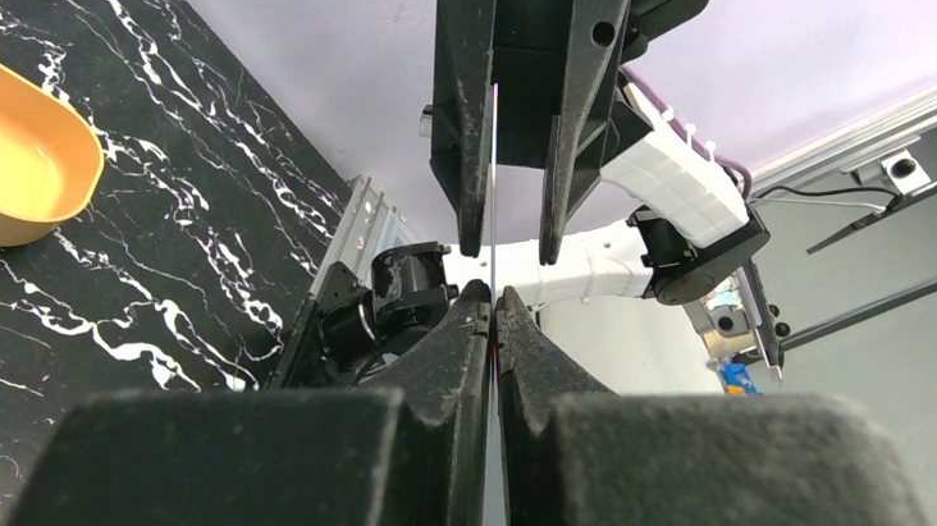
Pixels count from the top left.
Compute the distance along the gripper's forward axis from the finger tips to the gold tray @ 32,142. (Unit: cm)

Looks like 19.6 cm.

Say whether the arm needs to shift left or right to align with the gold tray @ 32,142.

It's left for the gold tray @ 32,142.

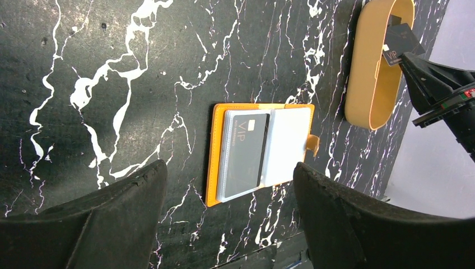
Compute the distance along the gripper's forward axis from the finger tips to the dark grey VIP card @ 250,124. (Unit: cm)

Looks like 8.2 cm.

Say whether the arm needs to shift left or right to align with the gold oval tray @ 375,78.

It's right for the gold oval tray @ 375,78.

